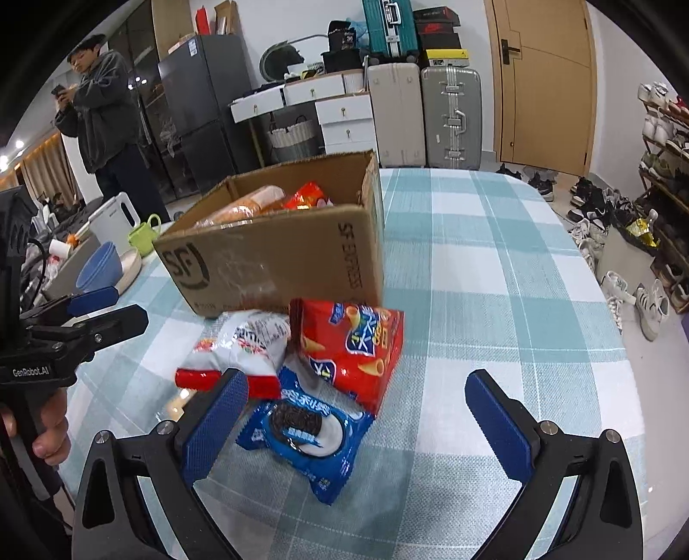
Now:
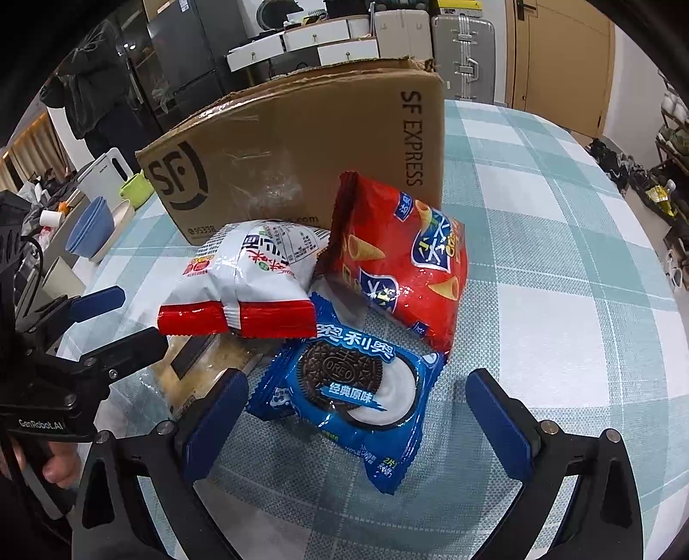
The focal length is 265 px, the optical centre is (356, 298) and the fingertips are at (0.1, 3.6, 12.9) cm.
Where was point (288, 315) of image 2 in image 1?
[263, 384]
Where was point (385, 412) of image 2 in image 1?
[321, 448]
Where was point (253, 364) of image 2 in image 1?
[242, 412]
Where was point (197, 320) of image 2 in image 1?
[204, 381]
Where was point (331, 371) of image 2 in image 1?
[290, 420]
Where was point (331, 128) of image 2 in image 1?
[292, 249]
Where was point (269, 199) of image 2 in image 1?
[254, 293]
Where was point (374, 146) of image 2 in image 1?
[324, 262]
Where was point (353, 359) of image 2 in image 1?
[304, 413]
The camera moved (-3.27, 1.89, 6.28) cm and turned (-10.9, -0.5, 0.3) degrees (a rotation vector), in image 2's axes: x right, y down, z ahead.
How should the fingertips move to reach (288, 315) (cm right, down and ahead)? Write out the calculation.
Match in image 1: (263, 384)
Lens distortion: too large to triangulate
Depth by eye ~ 11.3 cm
Right of the camera = (x - centre x) * depth / focal length = (288 - 356) * 11.3 / 265 = -2.9 cm
Down from the camera = (y - centre y) * depth / focal length = (315 - 298) * 11.3 / 265 = 0.7 cm
From the fingertips = (right, down, depth) - fingertips = (-2.9, 0.7, 11.3) - (0.1, 3.6, 12.9) = (-3.0, -2.9, -1.6) cm
Between the fingers? no
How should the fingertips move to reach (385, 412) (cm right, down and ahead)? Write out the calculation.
Match in image 1: (321, 448)
Lens distortion: too large to triangulate
Depth by eye ~ 10.5 cm
Right of the camera ~ 1.2 cm
Down from the camera ~ 4.9 cm
From the fingertips = (right, down, depth) - fingertips = (1.2, 4.9, 10.5) - (0.1, 3.6, 12.9) = (1.1, 1.3, -2.4) cm
Between the fingers? maybe
